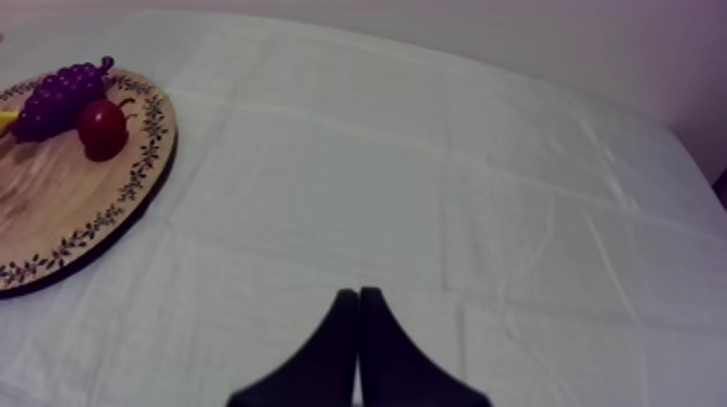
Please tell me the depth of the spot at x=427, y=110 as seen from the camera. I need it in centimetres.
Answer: around 49cm
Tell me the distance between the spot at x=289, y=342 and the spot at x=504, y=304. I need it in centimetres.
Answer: around 18cm
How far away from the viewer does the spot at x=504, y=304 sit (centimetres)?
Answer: around 33cm
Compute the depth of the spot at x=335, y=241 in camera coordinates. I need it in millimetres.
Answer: around 329mm
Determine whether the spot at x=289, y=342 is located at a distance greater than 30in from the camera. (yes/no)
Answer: no
